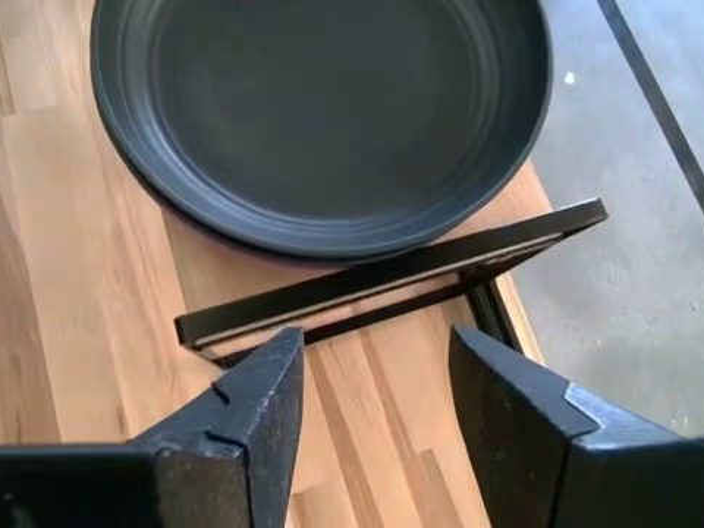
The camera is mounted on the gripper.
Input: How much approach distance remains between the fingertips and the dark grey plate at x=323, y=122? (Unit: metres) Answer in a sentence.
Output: Depth-wise, along the approach, the dark grey plate at x=323, y=122 lies in front of the fingers by 0.127 metres.
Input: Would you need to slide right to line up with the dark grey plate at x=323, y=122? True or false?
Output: false
